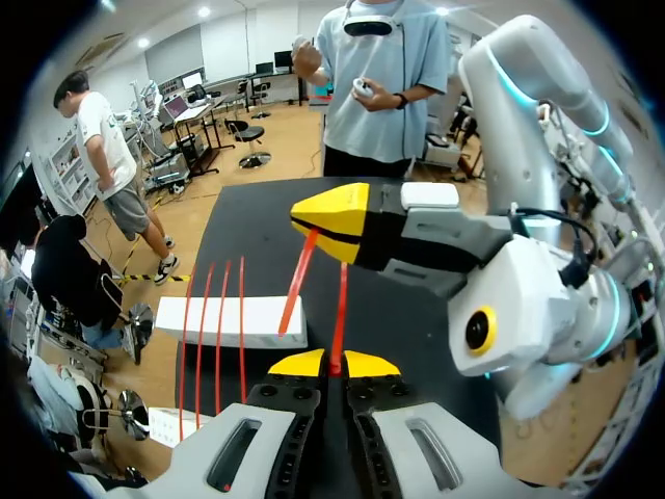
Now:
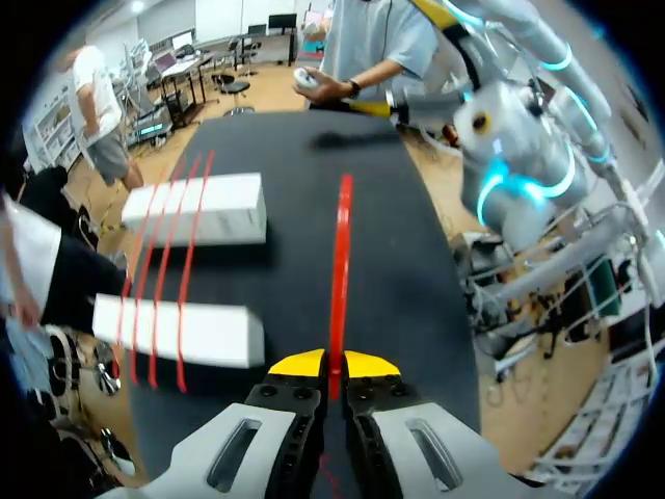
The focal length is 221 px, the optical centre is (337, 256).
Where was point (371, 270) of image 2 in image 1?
[410, 367]
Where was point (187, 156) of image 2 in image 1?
[211, 238]
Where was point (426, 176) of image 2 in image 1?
hidden
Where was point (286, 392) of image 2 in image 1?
on the gripper
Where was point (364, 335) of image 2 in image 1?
hidden
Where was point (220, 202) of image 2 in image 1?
[263, 328]
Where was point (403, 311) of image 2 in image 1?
[438, 399]
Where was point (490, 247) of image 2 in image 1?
hidden
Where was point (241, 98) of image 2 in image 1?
[256, 144]
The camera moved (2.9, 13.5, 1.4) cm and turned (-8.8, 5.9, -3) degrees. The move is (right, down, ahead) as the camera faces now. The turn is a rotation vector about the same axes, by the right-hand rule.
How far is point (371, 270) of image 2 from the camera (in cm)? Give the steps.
In image 1: (410, 367)
Lens distortion: too large to triangulate
Depth by eye ≈ 40.1 cm
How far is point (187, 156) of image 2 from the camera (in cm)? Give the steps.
In image 1: (211, 238)
Lens distortion: too large to triangulate
Depth by eye ≈ 47.3 cm
